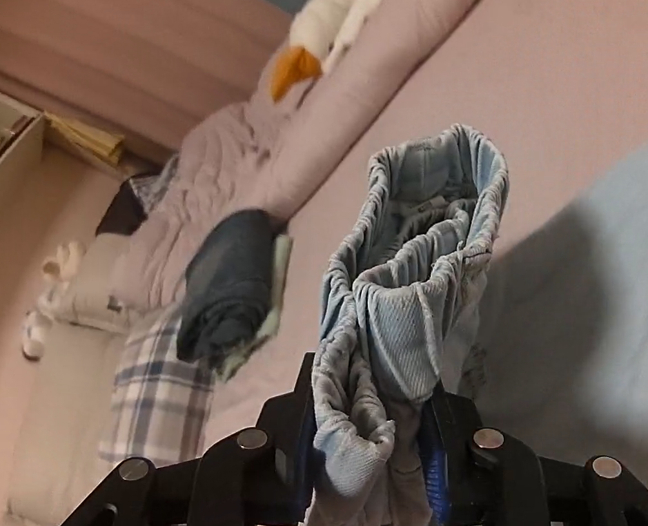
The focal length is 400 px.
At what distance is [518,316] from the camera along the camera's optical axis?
0.170 m

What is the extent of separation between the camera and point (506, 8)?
28.1cm

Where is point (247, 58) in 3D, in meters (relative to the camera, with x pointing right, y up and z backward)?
(-0.253, 0.634, -1.106)

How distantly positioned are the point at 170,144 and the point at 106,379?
83.3 cm

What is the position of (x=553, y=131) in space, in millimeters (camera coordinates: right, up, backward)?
(131, 77, -192)

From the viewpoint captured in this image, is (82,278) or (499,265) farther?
(82,278)

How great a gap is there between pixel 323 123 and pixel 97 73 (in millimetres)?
1081

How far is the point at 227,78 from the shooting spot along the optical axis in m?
1.150

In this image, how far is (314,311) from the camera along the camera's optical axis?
39.3 centimetres

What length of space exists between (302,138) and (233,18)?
78.7 centimetres

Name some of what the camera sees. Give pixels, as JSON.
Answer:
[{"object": "light blue pants", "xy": [421, 285]}]

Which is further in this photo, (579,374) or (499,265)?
(499,265)

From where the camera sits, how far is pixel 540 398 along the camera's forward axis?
0.144 metres

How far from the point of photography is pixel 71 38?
96.9cm

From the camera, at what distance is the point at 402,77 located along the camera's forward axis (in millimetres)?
436

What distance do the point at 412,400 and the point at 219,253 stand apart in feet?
1.602

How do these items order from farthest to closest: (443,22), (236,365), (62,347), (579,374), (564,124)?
(62,347) → (236,365) → (443,22) → (564,124) → (579,374)

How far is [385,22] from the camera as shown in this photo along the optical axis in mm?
410
